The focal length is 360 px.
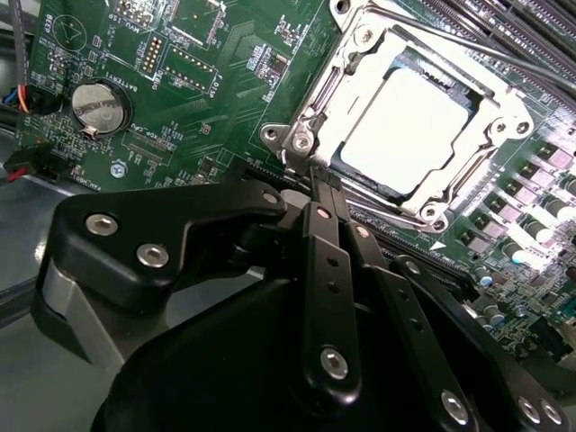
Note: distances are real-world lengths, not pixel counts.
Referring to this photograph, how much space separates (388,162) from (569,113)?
80mm

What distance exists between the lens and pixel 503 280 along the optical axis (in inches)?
7.63

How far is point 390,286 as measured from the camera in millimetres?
98

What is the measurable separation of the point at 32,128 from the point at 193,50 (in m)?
0.078

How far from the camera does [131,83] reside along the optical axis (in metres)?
0.142

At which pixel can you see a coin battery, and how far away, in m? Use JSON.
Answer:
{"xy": [100, 107], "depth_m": 0.140}

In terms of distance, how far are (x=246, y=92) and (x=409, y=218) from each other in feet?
0.312

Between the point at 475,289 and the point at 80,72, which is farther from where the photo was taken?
the point at 475,289

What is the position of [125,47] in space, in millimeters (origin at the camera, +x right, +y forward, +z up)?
(-62, 135, 64)

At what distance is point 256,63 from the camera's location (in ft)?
0.457

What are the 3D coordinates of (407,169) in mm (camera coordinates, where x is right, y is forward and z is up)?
(52, 155, 19)

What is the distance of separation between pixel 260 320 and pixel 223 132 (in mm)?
97

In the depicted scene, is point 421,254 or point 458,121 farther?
point 421,254

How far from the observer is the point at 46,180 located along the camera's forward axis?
0.151 m

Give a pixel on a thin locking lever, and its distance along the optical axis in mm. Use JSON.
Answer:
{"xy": [494, 53], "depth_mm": 138}

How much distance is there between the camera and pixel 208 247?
0.337 feet

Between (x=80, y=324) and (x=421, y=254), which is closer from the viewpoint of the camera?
(x=80, y=324)

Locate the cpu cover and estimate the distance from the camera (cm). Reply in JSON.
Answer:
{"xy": [355, 67], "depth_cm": 13.5}

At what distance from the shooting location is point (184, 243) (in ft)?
0.267

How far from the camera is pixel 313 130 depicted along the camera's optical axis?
5.81 inches
